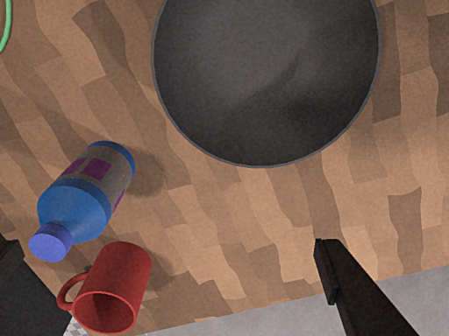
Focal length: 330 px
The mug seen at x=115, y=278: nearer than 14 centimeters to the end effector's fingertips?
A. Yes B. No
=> B. No
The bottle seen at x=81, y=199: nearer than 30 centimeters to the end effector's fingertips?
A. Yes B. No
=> A. Yes
